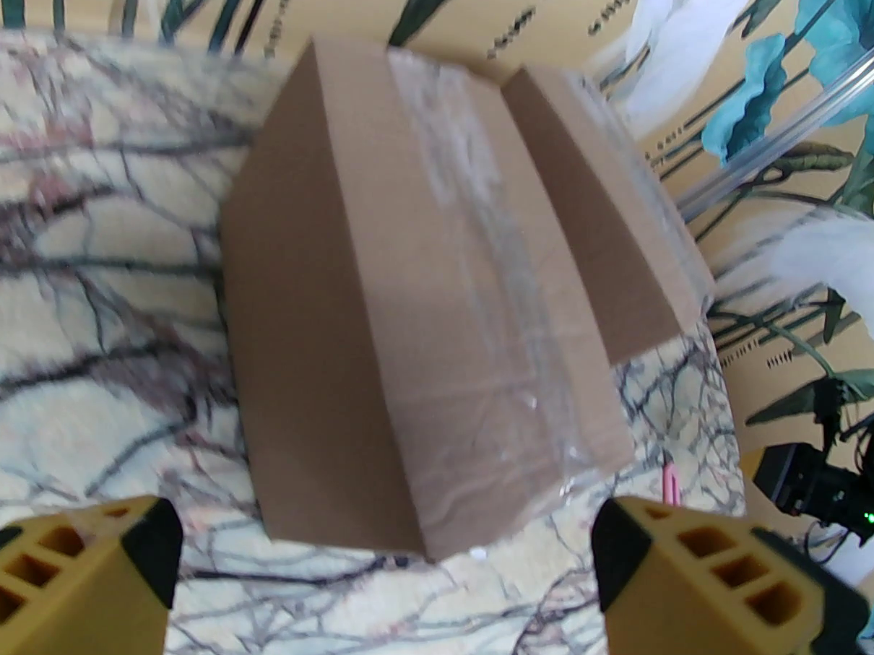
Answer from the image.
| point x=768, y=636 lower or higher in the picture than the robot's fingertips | lower |
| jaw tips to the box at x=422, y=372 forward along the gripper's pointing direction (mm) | 67 |
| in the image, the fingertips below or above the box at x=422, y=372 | below |
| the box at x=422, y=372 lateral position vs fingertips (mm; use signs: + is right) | 19 |
